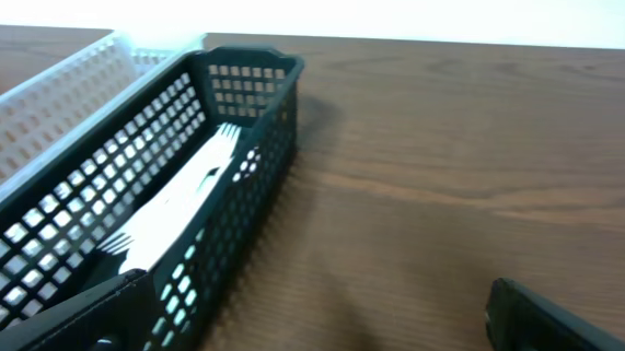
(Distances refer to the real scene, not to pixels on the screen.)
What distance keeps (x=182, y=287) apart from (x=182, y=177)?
0.496ft

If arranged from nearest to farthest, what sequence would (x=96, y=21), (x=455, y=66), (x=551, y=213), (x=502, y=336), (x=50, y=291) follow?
1. (x=502, y=336)
2. (x=50, y=291)
3. (x=551, y=213)
4. (x=455, y=66)
5. (x=96, y=21)

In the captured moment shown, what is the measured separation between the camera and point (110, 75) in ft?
1.320

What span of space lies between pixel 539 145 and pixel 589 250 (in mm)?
123

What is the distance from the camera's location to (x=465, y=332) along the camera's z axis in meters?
0.217

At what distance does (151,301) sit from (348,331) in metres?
0.155

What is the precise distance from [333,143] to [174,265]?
0.757ft

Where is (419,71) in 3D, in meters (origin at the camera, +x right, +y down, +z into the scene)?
(0.143, -0.139, 0.469)

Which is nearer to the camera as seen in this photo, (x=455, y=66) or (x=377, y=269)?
(x=377, y=269)

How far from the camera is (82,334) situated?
70mm

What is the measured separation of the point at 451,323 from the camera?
0.222 m

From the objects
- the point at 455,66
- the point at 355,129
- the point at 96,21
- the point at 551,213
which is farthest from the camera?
the point at 96,21

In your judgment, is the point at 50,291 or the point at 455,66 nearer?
the point at 50,291

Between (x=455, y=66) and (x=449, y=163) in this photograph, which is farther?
(x=455, y=66)

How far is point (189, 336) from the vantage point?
0.695 feet

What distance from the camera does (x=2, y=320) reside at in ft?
0.687

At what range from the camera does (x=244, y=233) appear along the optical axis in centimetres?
26.7

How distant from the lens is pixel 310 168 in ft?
1.117

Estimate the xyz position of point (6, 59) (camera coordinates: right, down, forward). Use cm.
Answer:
(-52.2, -19.8, 60.7)

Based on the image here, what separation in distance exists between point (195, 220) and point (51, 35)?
72.4cm

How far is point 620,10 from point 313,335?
0.555 meters

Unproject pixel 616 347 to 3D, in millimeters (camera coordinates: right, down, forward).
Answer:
(53, 30, 60)

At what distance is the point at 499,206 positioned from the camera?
0.289 m
